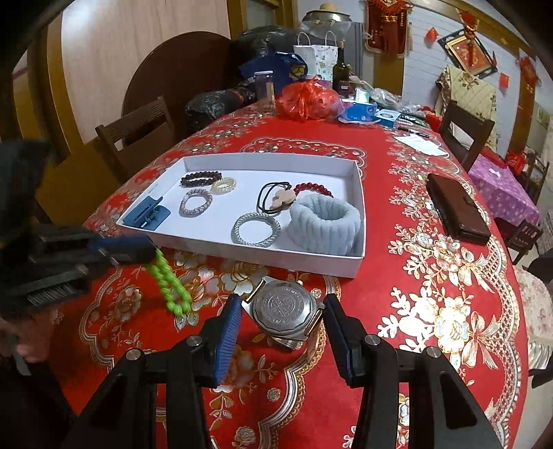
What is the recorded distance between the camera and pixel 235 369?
0.16 m

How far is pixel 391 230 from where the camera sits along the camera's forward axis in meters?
0.25

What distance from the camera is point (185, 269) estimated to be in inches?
9.10

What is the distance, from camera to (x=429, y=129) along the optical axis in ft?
2.04

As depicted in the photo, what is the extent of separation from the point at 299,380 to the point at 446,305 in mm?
172

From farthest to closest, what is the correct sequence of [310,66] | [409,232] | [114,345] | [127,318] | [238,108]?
[238,108] > [310,66] > [409,232] > [127,318] > [114,345]

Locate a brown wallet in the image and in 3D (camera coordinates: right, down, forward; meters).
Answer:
(456, 209), at (0.281, -0.057, 0.246)

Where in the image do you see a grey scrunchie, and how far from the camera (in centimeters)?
[327,223], 19.3 centimeters

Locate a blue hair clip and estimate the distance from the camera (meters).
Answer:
[146,216], 0.272 meters

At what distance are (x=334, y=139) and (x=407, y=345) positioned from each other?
0.48m

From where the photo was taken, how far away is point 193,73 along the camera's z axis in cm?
89.7

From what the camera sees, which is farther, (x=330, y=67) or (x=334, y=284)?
(x=330, y=67)

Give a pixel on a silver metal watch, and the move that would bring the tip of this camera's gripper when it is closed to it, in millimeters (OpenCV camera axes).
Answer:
(285,311), offset (3, -1, -18)

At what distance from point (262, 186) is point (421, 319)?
287 mm

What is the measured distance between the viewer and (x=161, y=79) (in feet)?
2.48

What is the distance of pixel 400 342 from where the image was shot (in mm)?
156

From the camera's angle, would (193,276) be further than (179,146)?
No

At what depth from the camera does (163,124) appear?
2.607 ft

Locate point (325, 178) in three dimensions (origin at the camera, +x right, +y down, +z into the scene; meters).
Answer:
(0.078, -0.111, 0.336)

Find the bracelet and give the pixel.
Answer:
(169, 283)

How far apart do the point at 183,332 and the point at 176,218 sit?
0.591ft

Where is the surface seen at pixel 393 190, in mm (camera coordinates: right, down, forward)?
(194, -92, 312)
